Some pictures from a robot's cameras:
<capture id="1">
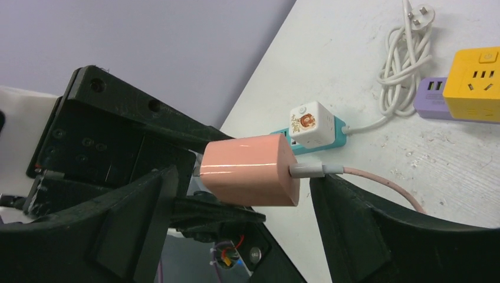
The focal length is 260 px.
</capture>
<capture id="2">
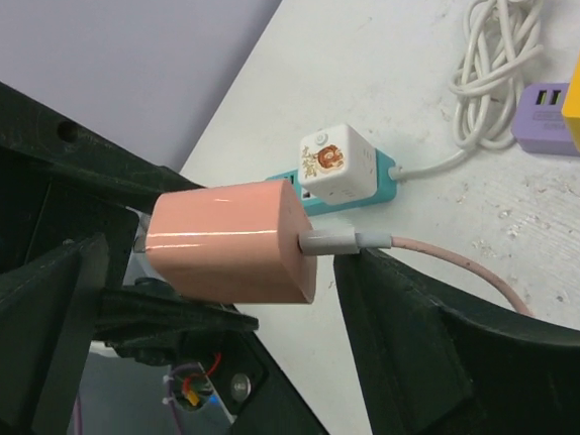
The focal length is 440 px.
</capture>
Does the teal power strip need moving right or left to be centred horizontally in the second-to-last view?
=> left
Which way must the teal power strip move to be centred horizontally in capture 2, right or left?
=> left
